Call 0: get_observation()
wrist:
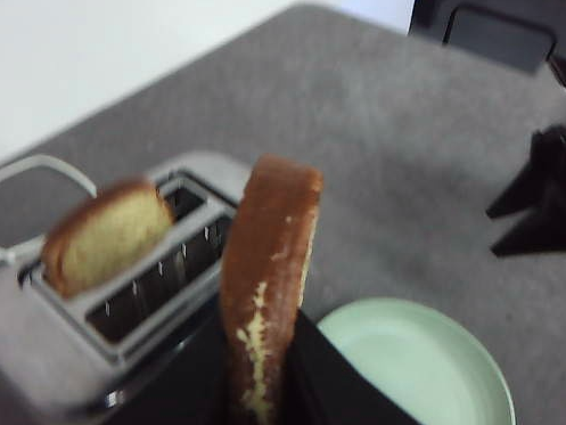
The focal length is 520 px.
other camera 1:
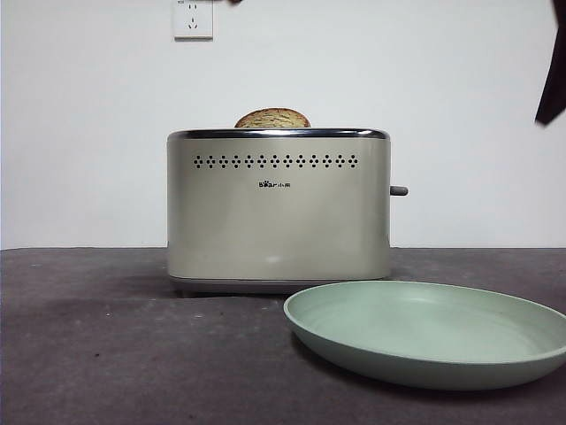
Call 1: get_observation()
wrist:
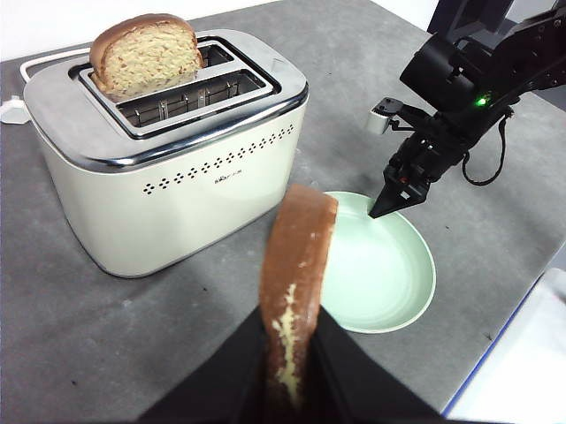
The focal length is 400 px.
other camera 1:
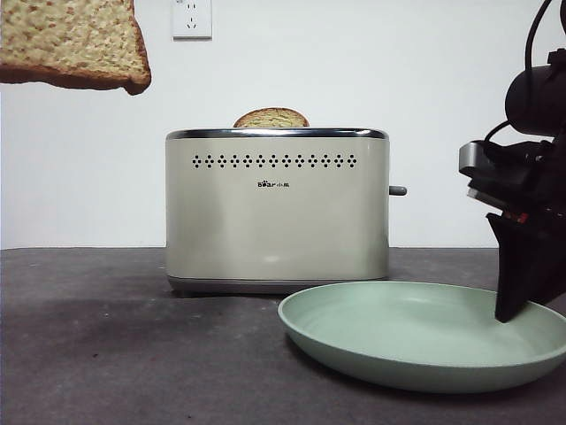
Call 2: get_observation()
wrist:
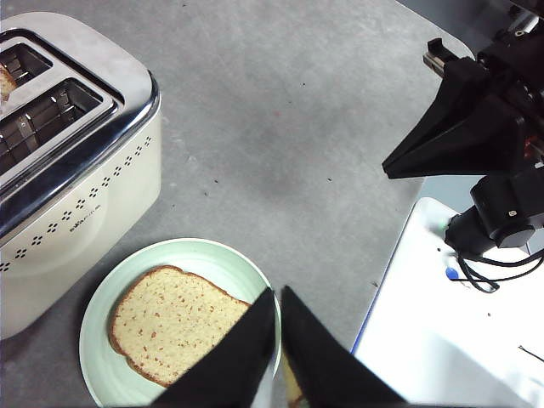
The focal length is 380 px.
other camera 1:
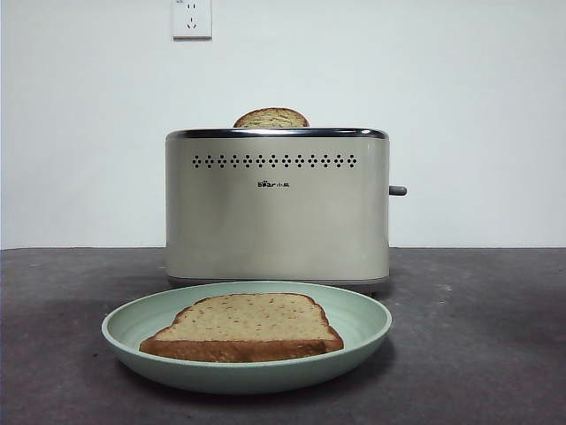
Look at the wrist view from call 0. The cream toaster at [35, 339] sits 13.5 inches from the camera.
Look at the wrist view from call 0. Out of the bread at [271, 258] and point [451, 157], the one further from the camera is point [451, 157].
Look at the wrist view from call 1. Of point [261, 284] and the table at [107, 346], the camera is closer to point [261, 284].
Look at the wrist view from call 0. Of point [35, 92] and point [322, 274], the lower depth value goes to point [322, 274].
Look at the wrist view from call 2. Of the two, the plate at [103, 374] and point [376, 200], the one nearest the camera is the plate at [103, 374].
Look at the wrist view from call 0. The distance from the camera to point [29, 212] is 26.2 inches.
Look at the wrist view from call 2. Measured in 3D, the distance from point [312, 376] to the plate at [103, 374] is 14.5 inches.
